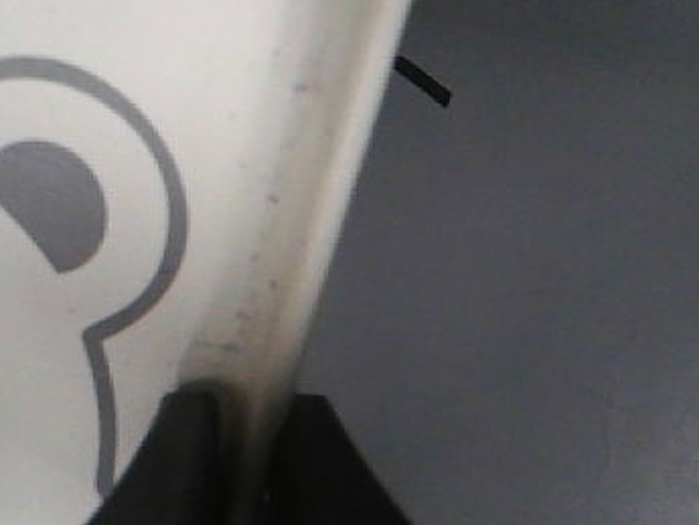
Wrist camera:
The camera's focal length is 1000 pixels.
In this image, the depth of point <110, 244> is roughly 4.3 in.
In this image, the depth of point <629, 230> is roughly 42.0 in.
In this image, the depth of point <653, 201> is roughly 41.8 in.
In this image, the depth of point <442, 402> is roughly 34.8 in.
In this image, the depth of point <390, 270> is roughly 42.9 in.
